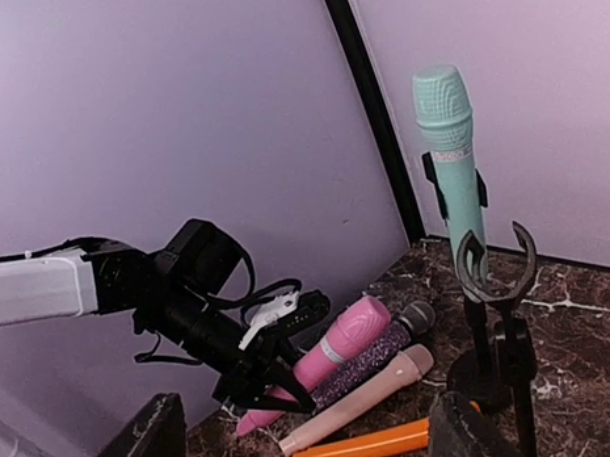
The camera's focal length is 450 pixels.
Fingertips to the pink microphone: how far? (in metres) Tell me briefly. Straight-line range from the fingertips to the pink microphone: 0.335 m.
